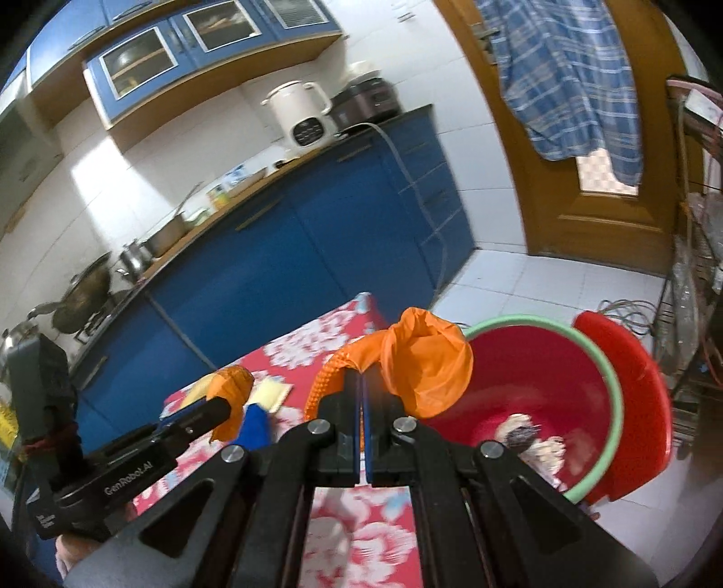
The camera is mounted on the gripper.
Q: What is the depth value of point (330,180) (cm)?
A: 80.4 centimetres
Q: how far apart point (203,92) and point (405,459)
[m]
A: 1.342 metres
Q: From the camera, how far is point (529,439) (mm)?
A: 342 millimetres
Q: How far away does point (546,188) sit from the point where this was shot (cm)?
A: 86.4 centimetres
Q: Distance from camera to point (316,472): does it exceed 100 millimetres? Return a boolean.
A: False
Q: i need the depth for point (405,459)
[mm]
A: 72 millimetres
